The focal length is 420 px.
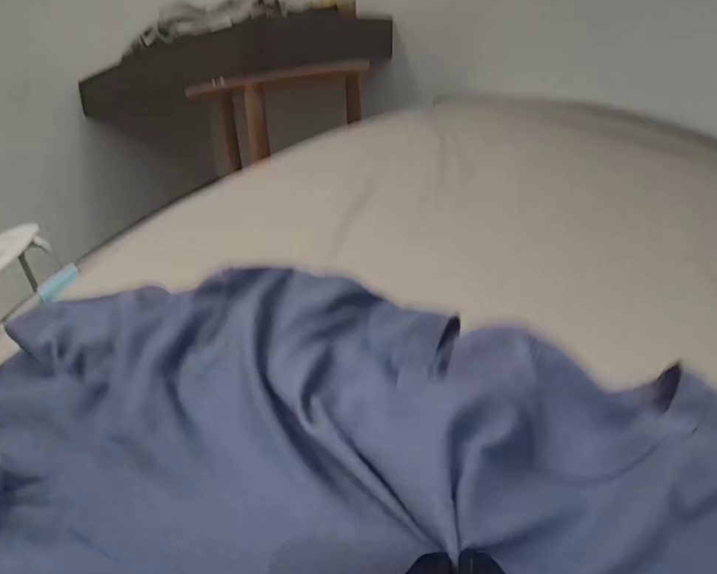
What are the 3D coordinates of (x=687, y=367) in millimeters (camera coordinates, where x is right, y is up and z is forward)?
(197, -41, 197)

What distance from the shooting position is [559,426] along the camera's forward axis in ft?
0.51

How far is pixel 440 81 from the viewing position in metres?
1.26

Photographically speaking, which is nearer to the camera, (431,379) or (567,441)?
(567,441)

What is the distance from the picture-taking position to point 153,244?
40.9 cm

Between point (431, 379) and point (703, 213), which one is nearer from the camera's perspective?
point (431, 379)

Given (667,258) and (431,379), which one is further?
(667,258)

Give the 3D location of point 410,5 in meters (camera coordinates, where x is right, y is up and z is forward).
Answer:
(0.110, 0.913, 1.184)

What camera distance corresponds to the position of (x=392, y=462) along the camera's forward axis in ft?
0.49

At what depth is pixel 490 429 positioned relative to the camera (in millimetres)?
149

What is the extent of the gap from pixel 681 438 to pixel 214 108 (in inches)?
81.20

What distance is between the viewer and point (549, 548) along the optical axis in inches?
4.49

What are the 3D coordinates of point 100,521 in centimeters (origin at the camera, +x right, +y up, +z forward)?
(-12.3, -9.4, 15.0)

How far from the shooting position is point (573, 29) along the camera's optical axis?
38.04 inches

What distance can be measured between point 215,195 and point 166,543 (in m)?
0.44

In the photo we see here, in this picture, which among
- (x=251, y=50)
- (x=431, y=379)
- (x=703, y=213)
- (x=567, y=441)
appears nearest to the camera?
(x=567, y=441)

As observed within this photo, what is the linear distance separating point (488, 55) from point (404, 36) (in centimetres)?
28.4

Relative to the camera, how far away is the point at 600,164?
55.2 centimetres

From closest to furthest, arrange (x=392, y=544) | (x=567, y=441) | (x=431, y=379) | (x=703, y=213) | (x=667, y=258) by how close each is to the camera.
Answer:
1. (x=392, y=544)
2. (x=567, y=441)
3. (x=431, y=379)
4. (x=667, y=258)
5. (x=703, y=213)

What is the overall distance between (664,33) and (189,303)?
4.189ft

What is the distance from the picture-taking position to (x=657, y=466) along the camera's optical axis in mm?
128

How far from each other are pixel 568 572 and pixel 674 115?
1279mm

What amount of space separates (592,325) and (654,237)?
19.1 cm
